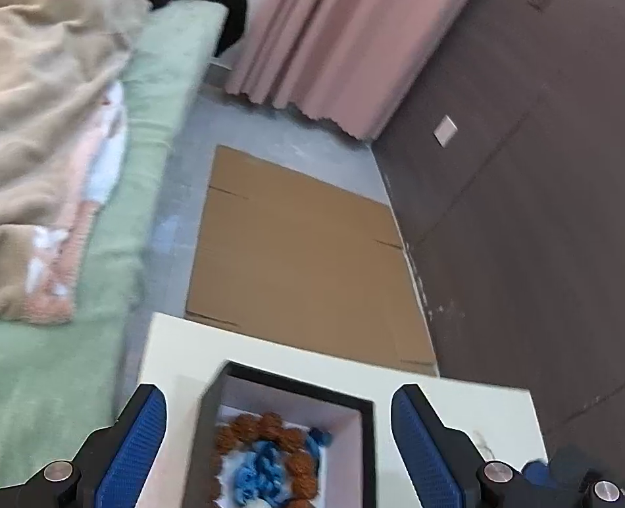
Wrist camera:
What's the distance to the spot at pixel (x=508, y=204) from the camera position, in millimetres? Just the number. 975
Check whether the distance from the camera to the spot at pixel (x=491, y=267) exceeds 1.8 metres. nope
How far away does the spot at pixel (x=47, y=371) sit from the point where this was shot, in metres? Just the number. 0.212
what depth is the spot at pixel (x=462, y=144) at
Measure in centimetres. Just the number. 120.5
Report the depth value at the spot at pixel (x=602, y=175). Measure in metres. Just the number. 0.718
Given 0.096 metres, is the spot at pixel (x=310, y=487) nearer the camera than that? nope
